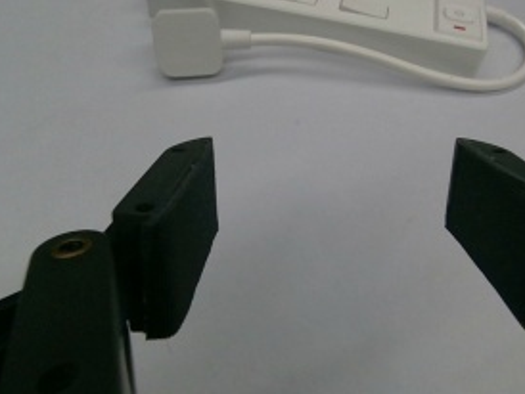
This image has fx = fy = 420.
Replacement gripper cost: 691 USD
Tell me if the white plug seen at [188, 43] would slide into a 3 inches opening without touching the sides. Answer yes or no.

Yes

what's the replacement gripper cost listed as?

The replacement gripper cost is listed as 691 USD.

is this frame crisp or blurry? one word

Blurry

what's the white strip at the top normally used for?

Powering several electrical devices

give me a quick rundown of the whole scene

Two black gripper fingers are open over a plain pale surface, with nothing between them. Behind them, at the top of the photo, is a white power strip with a white plug and a white cable.

